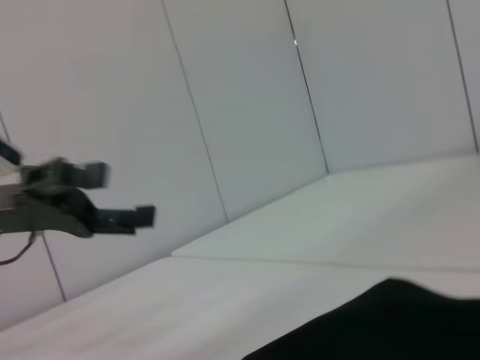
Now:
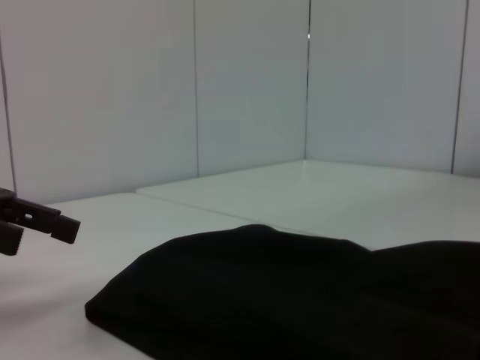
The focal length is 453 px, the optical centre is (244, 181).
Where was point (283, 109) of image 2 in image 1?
[291, 131]
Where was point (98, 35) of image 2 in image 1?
[98, 120]
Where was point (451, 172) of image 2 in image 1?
[476, 149]
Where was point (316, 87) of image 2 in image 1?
[317, 101]
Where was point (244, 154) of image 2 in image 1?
[266, 186]
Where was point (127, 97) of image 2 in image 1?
[140, 168]
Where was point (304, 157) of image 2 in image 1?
[327, 171]
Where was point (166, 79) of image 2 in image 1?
[171, 139]
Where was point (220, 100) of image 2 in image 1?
[227, 142]
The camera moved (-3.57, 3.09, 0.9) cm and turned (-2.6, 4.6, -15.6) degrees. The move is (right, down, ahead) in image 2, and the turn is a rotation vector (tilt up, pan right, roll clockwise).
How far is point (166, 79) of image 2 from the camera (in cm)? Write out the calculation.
Same point in image 1: (171, 139)
Lens distortion: small
With the camera's turn undone = (171, 139) rotated by (2.6, -4.6, 15.6) degrees = (150, 94)
Parallax in x = 150 - 166 = -16 px
Pixels from centre = 150 - 244 = -94 px
Depth = (focal length · move right - pixels from centre · move ahead) / parallax = (453 · (-3.57) - (-94) · 0.9) / (-16) = (-1617.21 - (-84.6)) / (-16) = -1532.61 / (-16) = 95.8 cm
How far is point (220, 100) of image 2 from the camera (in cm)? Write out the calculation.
Same point in image 1: (227, 142)
Lens distortion: small
With the camera's turn undone = (227, 142) rotated by (2.6, -4.6, 15.6) degrees = (205, 113)
Parallax in x = 205 - 220 = -15 px
Pixels from centre = 205 - 244 = -39 px
Depth = (focal length · move right - pixels from centre · move ahead) / parallax = (453 · (-3.57) - (-39) · 0.9) / (-15) = (-1617.21 - (-35.1)) / (-15) = -1582.11 / (-15) = 105.5 cm
